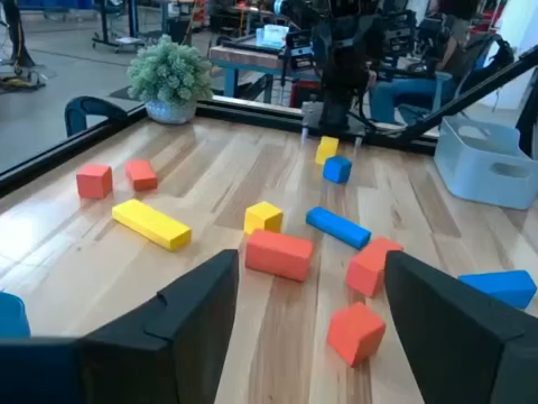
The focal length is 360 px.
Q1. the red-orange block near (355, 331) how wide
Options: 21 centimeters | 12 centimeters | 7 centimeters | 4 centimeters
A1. 4 centimeters

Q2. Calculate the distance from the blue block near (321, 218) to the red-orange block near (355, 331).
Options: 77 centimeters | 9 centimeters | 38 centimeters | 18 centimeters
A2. 18 centimeters

